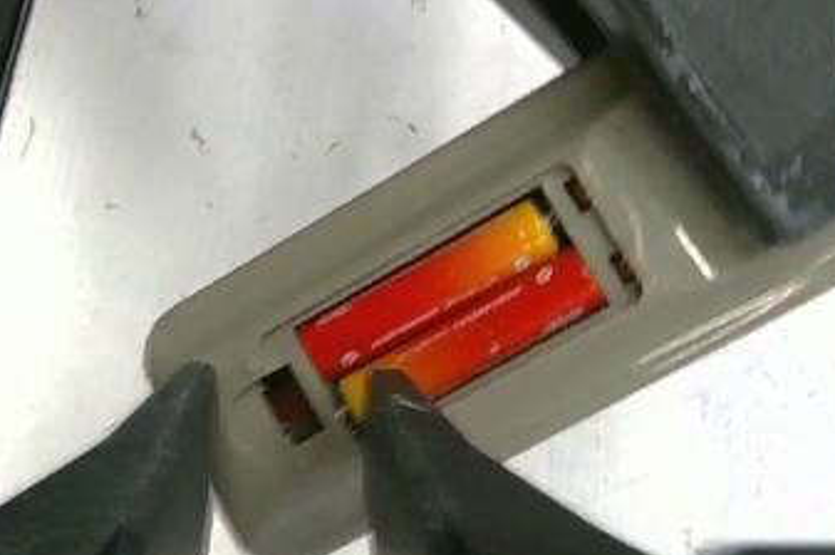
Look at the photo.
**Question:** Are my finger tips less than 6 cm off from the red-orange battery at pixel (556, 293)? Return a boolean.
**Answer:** true

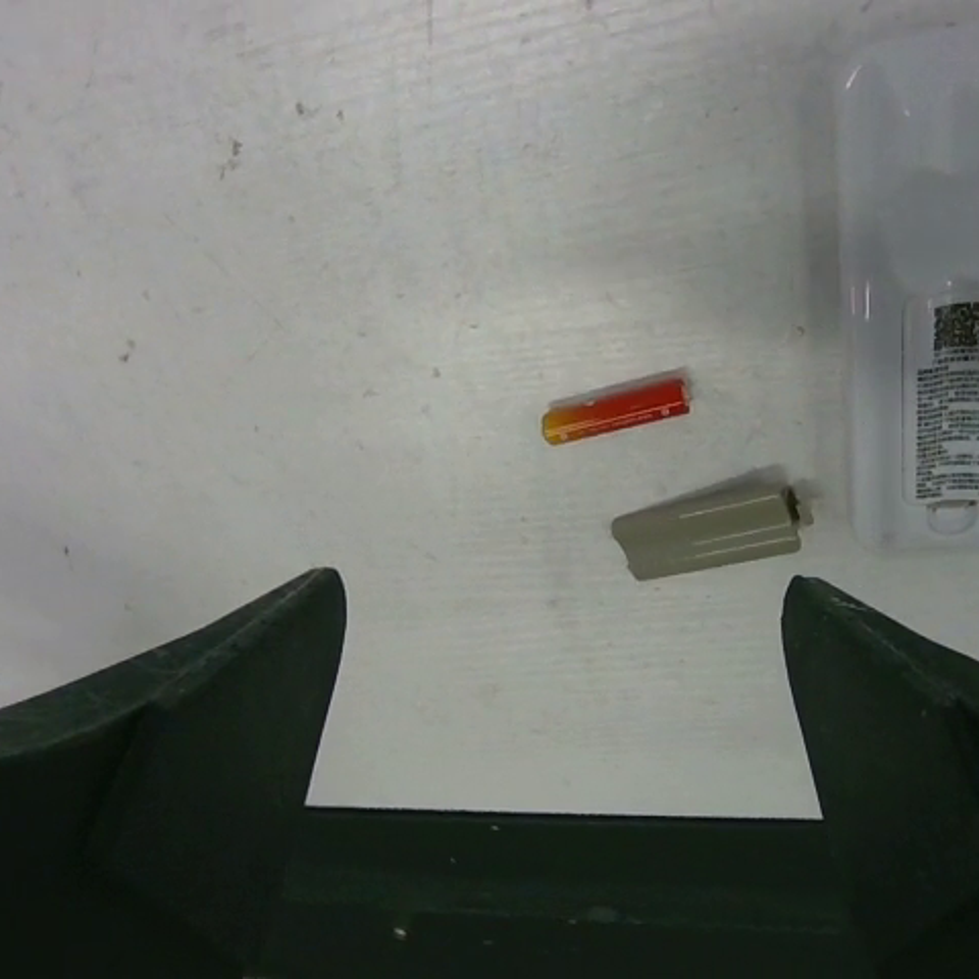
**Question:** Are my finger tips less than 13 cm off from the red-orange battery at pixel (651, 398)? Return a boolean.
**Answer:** true

